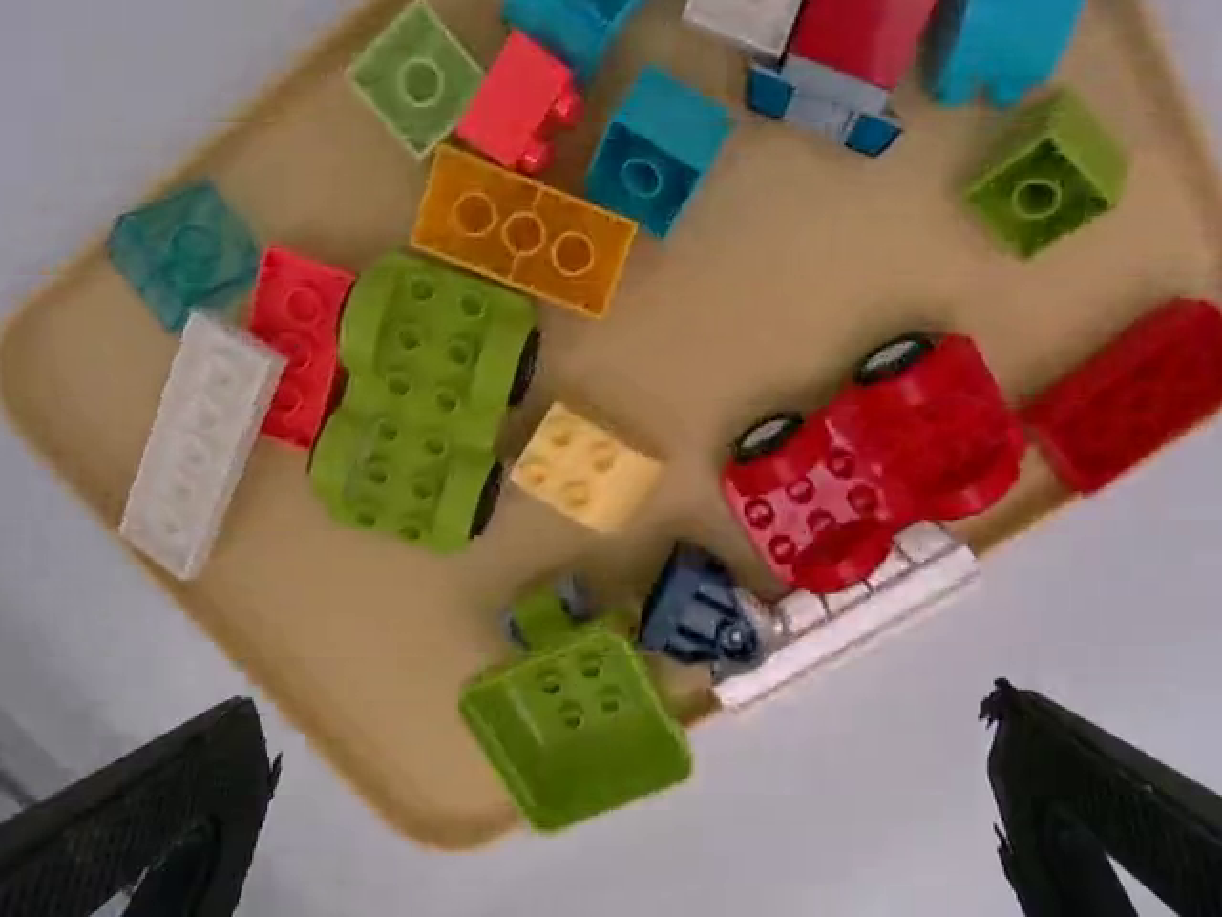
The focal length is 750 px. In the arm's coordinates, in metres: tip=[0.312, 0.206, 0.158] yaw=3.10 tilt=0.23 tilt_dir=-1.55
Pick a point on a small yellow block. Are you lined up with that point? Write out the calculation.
Small yellow block: pixel (575, 467)
Spot straight below the gripper: (636, 460)
Gap right in the image ≈ -0.021 m
Gap up in the image ≈ -0.002 m
Image right, in the arm's axes = (cos(yaw), sin(yaw)) = (cos(3.10), sin(3.10)) = (-0.999, 0.042)
Image up, in the arm's axes = (-sin(yaw), cos(yaw)) = (-0.042, -0.999)
Move = gap right × image right + gap up × image up = -0.021 × (-0.999, 0.042) + (-0.002) × (-0.042, -0.999) = (0.021, 0.001) m
New position = tip + move = (0.312, 0.206) + (0.021, 0.001) = (0.333, 0.207) m
Length of the move = √(0.021² + 0.001²) = 0.021 m
Lined up (within 0.02 m)? 0.021 ≥ 0.02, so no
